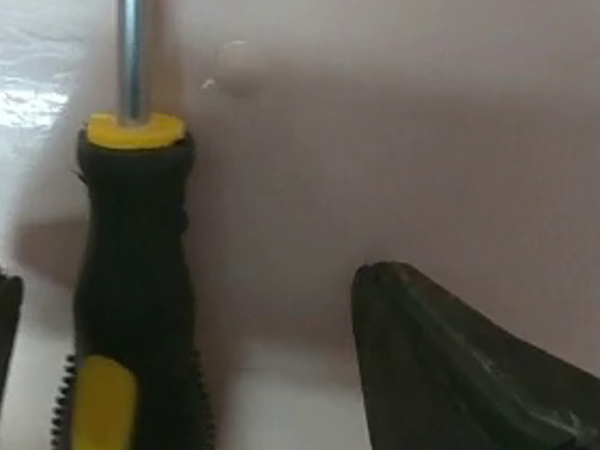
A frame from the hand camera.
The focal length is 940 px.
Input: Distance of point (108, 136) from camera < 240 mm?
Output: Yes
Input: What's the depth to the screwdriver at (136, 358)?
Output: 138 mm
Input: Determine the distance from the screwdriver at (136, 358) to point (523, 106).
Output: 67 mm
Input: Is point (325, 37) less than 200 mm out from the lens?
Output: Yes
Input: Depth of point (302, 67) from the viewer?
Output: 135 mm
